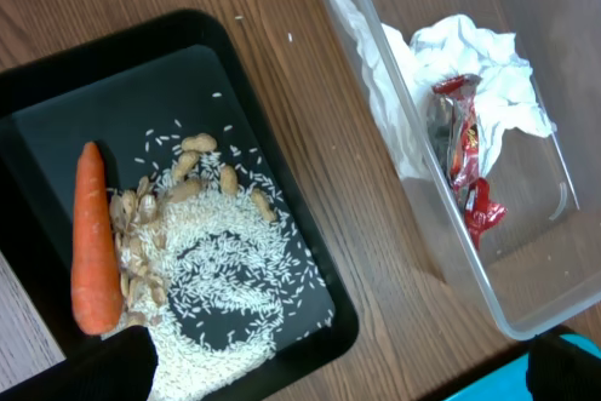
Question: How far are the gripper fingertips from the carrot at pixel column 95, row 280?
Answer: 242 mm

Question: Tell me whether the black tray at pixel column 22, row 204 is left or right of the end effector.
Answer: left

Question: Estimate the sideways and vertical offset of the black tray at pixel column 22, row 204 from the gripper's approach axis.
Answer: left: 226 mm, down: 45 mm

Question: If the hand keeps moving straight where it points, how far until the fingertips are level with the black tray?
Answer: 177 mm

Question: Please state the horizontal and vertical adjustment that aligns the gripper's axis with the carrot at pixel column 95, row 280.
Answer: left: 170 mm, down: 89 mm

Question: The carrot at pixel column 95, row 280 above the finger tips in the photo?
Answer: yes

